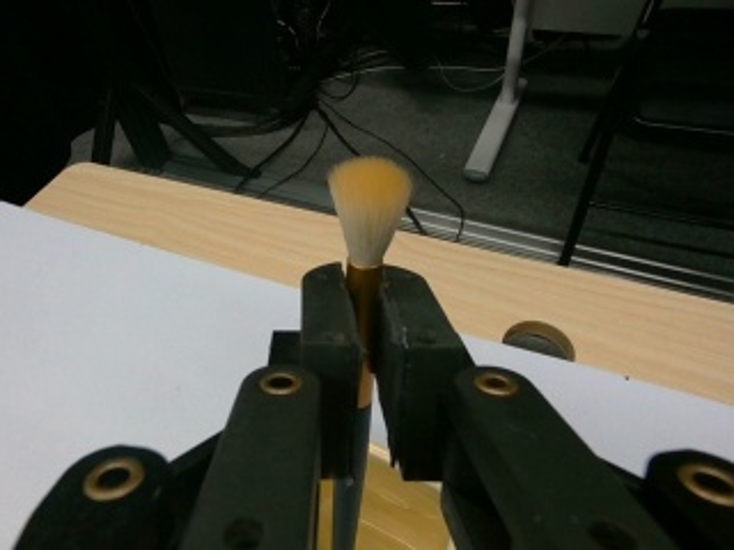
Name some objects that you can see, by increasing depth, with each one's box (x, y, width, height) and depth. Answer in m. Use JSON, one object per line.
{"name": "white metal table leg", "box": [463, 0, 69, 181], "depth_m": 1.454}
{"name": "black cable", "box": [193, 112, 103, 26], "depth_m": 1.715}

